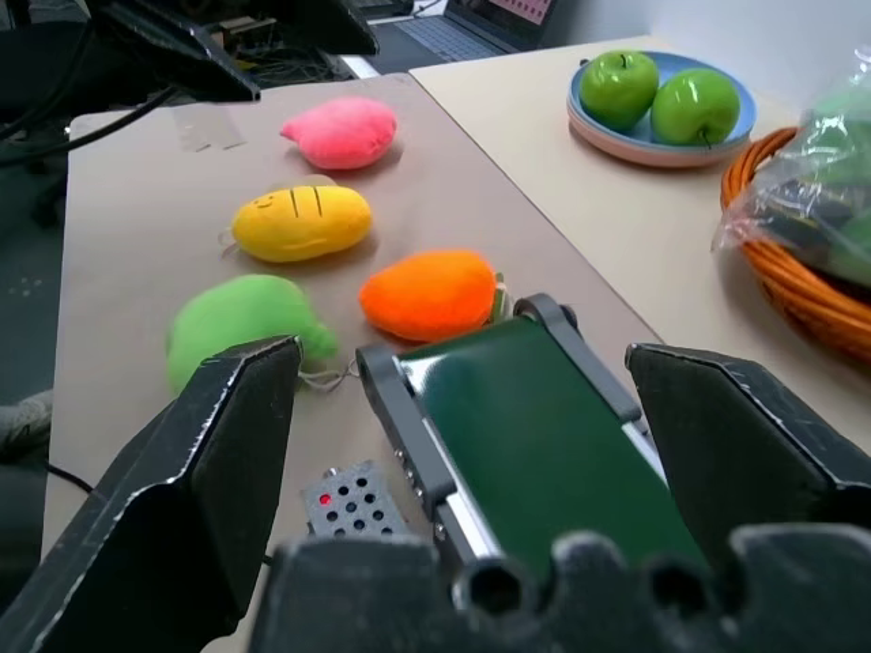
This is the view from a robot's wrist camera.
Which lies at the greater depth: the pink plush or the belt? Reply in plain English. Checking the pink plush against the belt, the farther from the camera turns out to be the pink plush.
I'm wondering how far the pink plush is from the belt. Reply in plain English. The real-world distance between the belt and the pink plush is approximately 354mm.
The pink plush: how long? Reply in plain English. Judging from the image, the pink plush is about 109mm long.
